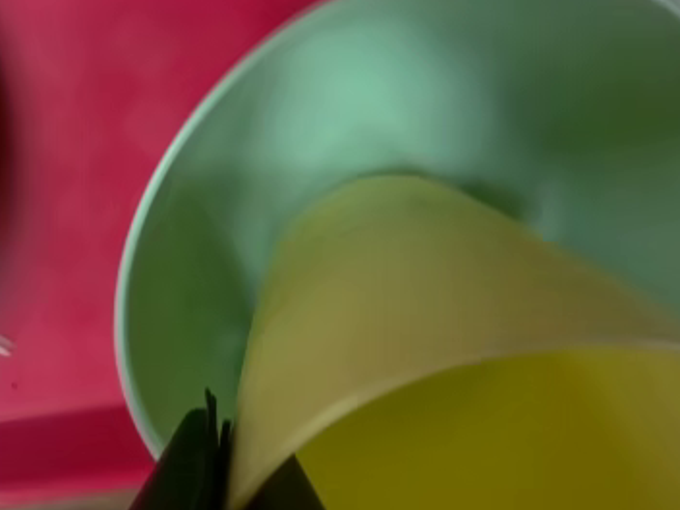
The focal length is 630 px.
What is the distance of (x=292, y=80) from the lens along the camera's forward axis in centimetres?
13.3

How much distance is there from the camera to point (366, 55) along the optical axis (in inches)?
5.25

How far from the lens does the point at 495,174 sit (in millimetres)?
152

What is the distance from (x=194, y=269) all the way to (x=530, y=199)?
0.260 feet

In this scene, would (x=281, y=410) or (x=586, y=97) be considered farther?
(x=586, y=97)

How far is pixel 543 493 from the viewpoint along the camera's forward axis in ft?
0.42

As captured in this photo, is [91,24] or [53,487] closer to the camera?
[91,24]

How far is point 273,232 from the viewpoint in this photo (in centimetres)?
14.9

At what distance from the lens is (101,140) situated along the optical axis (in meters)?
0.13

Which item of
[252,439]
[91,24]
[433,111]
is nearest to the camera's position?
[252,439]

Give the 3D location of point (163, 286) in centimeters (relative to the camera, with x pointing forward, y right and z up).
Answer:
(12.7, -3.7, -0.7)

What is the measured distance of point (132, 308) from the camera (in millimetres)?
116

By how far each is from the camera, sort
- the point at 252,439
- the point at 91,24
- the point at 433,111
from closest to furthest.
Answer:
the point at 252,439 < the point at 91,24 < the point at 433,111

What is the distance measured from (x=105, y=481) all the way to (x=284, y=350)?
0.09m

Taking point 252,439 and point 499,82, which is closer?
point 252,439

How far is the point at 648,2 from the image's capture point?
11.0 centimetres

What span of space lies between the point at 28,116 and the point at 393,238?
3.20 inches

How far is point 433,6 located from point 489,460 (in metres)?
0.09

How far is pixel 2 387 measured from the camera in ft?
0.49

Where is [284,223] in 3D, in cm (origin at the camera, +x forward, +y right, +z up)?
(14.8, -1.3, 0.8)

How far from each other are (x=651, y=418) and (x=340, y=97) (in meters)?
0.08

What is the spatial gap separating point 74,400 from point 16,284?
3.6 centimetres

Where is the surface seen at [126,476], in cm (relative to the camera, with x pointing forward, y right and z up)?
(15.0, -5.2, -5.4)
